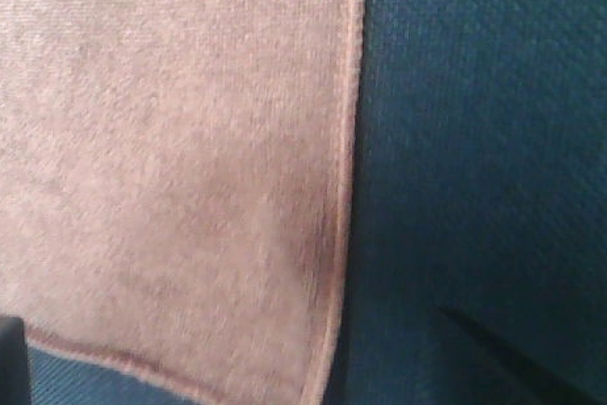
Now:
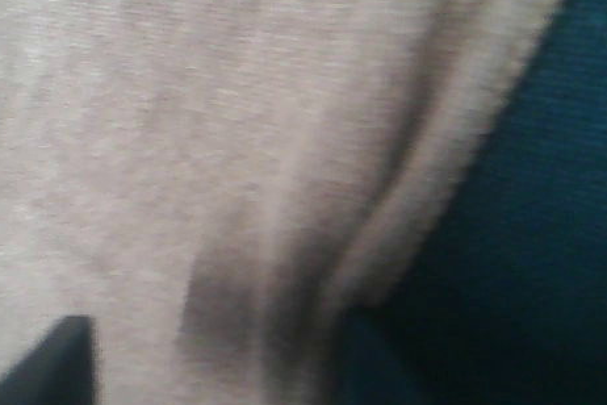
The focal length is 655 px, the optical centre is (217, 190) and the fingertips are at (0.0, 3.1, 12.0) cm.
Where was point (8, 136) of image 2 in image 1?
out of view
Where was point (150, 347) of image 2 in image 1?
[96, 234]
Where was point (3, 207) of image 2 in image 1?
out of view
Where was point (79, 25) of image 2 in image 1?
[22, 5]
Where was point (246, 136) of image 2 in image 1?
[145, 60]
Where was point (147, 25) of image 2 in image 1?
out of view
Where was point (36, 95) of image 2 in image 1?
out of view
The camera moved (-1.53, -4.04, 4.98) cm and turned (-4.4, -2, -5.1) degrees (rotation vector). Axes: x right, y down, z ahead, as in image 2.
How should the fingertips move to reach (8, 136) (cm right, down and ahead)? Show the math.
Match in image 1: out of view, so can't triangulate
Estimated depth ≈ 17.7 cm
Right of the camera = (x − centre x) × depth ÷ focal length = (8 − 217) × 17.7 ÷ 655 = -5.6 cm
Down from the camera = (y − centre y) × depth ÷ focal length = (136 − 190) × 17.7 ÷ 655 = -1.5 cm
Offset = (right, down, depth) − fingertips = (-5.6, -1.5, 17.7) − (0.0, 3.1, 12.0) = (-5.6, -4.6, 5.7) cm
If I closed now, would that point be between the fingertips? no
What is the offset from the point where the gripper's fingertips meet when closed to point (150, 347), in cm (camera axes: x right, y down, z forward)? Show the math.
Match in image 1: (96, 234)
Lens distortion: small
With the camera's turn undone = (96, 234) rotated by (4.4, 2, 5.1) degrees = (118, 174)
Shift in y = 174 − 347 = -173 px
Pixels from centre = 174 − 190 = -16 px
Depth = (focal length × move down − pixels from centre × move ahead) ÷ shift = (655 × (-4.04) − (-16) × 4.98) ÷ (-173) = (-2646.2 − (-79.68)) ÷ (-173) = -2566.52 ÷ (-173) = 14.8 cm
Right of the camera = (x − centre x) × depth ÷ focal length = (150 − 217) × 14.8 ÷ 655 = -1.5 cm
Down from the camera = (y − centre y) × depth ÷ focal length = (347 − 190) × 14.8 ÷ 655 = 3.5 cm
Offset = (right, down, depth) − fingertips = (-1.5, 3.5, 14.8) − (0.0, 3.1, 12.0) = (-1.5, 0.4, 2.8) cm
If I closed now, would that point be between the fingertips? no
